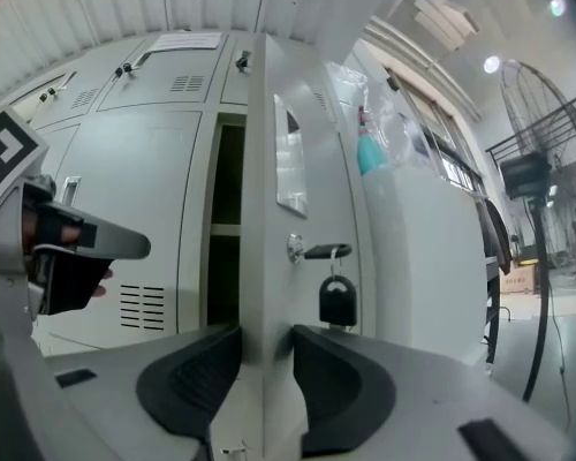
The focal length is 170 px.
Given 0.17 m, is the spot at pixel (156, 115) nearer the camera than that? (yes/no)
No
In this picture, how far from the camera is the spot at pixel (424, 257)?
Approx. 27.0 cm
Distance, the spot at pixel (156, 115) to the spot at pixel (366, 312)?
Approx. 52.6 cm
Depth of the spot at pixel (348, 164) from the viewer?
Approx. 33.9 cm
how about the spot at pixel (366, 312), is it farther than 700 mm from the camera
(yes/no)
No
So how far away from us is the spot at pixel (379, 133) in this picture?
Approx. 42.0 cm
